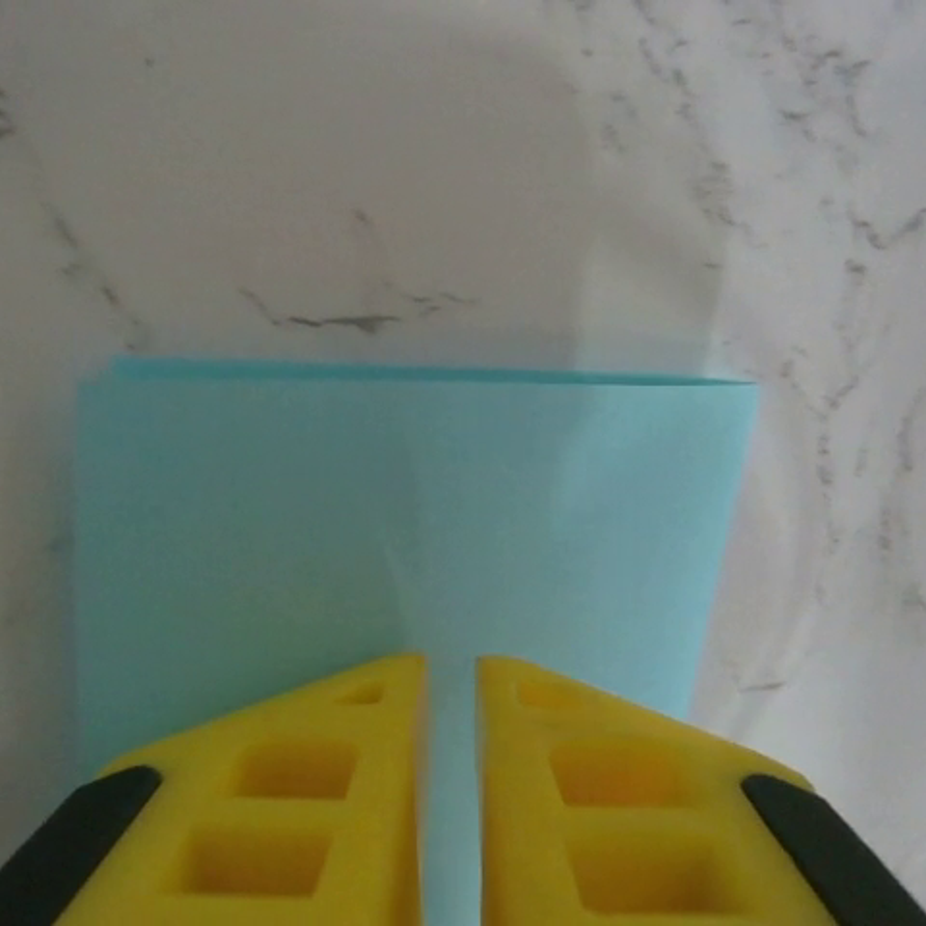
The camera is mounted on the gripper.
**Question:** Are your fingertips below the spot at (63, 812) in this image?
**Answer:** no

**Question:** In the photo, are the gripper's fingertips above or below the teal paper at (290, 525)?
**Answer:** below

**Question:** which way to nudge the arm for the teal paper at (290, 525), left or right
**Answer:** left

